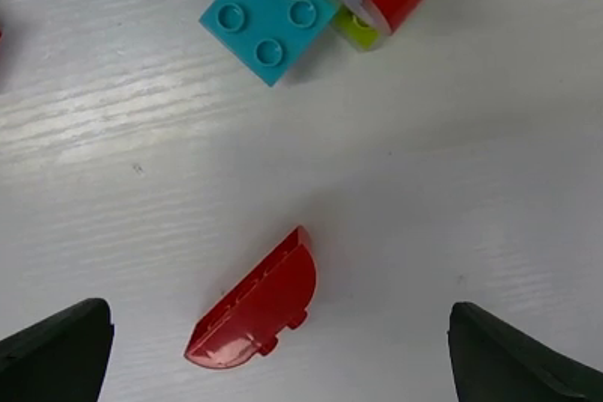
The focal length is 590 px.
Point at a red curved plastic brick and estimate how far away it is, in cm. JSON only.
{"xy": [242, 327], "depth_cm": 22.2}
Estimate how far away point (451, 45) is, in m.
0.226
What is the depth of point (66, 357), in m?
0.124
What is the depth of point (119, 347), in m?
0.256
